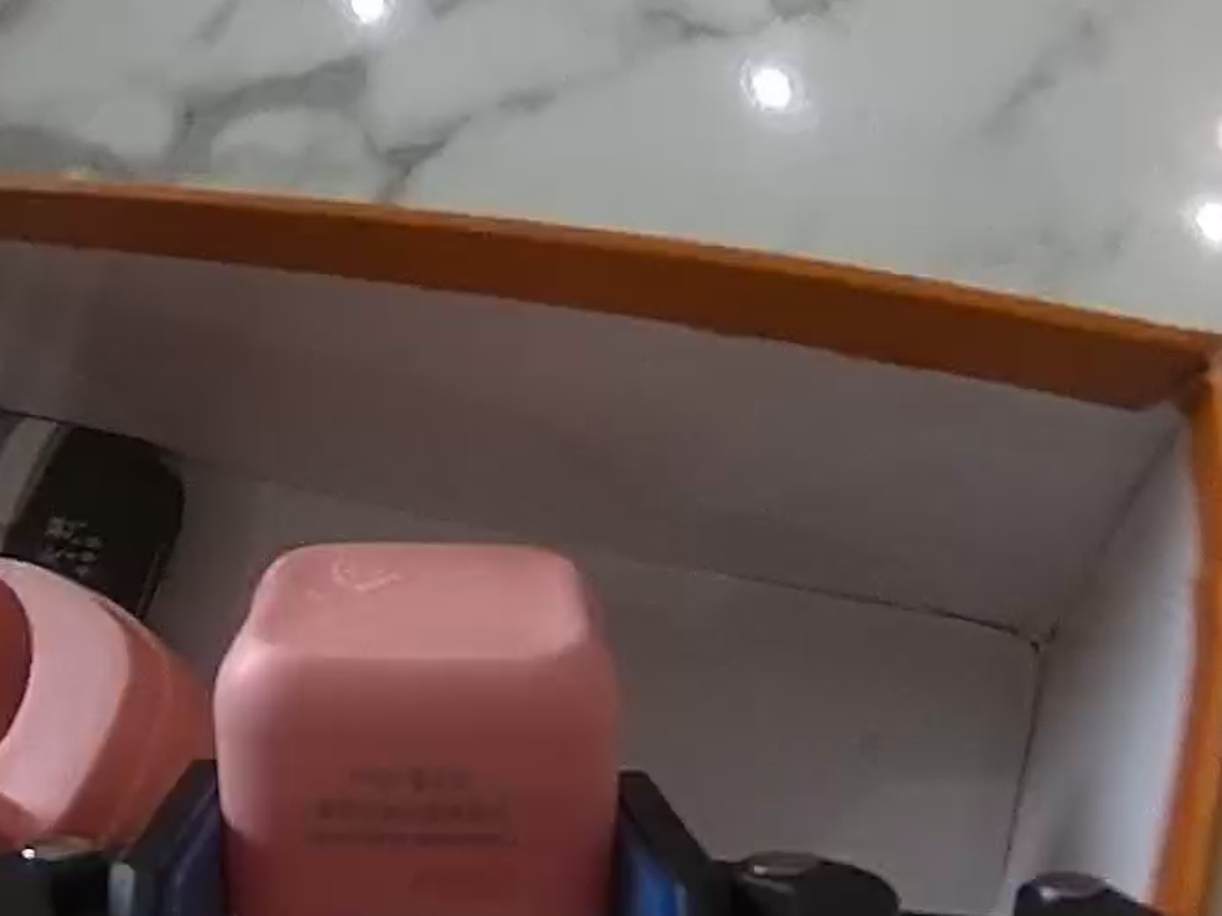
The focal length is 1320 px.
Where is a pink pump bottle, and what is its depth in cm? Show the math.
Pixel: (410, 704)
Edge pixels: (229, 832), (611, 832)
Size in the image = 611 - 229 = 382 px
Real size ≈ 3.4 cm
Depth = focal length * real size / size in the image = 1320 * 3.4 / 382 = 11.7 cm
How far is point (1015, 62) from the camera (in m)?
0.266
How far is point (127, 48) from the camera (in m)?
0.334
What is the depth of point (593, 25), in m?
0.297
